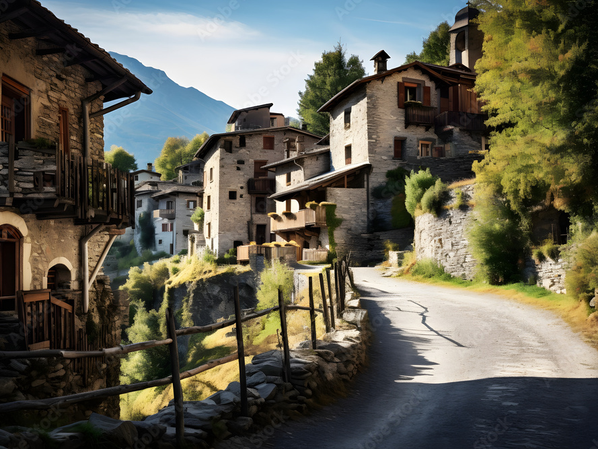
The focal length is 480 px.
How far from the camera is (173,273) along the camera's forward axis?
146 ft

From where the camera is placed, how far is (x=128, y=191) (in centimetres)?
1186

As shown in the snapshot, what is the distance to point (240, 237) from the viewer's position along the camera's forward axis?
42.5 m

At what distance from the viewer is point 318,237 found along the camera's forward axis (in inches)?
1257

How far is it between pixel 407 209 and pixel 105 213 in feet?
63.2

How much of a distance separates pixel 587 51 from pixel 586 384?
9.47m

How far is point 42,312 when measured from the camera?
30.5 feet

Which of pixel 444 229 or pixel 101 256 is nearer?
pixel 101 256

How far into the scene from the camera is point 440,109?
3441cm

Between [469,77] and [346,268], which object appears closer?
[346,268]

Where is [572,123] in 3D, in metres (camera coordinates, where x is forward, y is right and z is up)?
(13.23, 7.67, 2.83)

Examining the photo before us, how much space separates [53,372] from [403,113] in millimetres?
29297

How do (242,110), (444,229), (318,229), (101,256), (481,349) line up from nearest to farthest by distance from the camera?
(481,349) < (101,256) < (444,229) < (318,229) < (242,110)

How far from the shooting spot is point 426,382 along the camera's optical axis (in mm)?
8956

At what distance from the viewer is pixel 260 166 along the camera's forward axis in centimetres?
4351

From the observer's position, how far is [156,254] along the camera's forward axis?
2317 inches

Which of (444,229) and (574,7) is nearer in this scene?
(574,7)

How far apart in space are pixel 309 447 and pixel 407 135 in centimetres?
3003

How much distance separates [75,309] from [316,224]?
20292 millimetres

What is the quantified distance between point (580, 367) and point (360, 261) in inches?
840

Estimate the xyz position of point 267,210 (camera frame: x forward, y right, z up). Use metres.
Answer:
(43.73, -2.90, 1.30)

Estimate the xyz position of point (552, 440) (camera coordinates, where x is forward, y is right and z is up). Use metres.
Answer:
(5.72, 3.07, -2.61)

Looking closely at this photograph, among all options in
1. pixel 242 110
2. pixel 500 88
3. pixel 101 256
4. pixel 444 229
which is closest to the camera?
pixel 101 256
